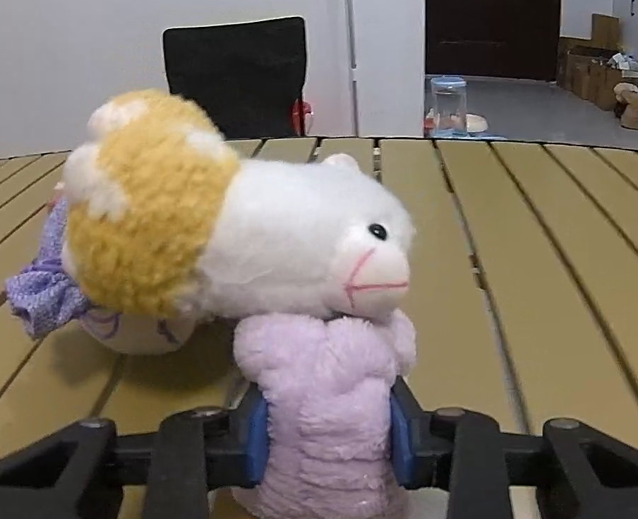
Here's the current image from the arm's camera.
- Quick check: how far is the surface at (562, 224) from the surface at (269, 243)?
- roughly 27.8 centimeters
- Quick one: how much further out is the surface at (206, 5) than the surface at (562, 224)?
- Approximately 121.4 centimeters.
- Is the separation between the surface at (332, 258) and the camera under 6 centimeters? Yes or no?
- No
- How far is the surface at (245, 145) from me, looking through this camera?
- The camera is 53.7 centimeters from the surface at (245, 145).
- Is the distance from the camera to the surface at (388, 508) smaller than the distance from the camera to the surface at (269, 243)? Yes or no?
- Yes
